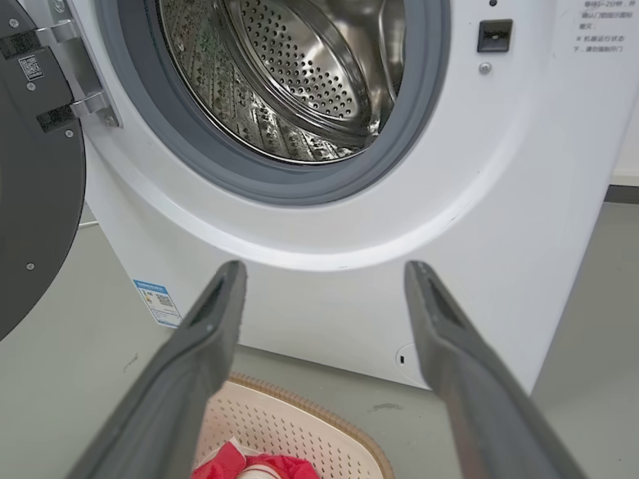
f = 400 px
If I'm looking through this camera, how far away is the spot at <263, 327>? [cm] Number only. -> 61.4
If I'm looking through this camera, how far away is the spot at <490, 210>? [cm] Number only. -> 36.3
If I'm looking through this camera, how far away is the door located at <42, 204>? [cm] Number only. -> 43.8
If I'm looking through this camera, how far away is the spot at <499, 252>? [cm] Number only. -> 38.8
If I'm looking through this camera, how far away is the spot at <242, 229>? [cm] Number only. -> 51.6
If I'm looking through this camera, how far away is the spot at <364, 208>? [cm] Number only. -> 43.4
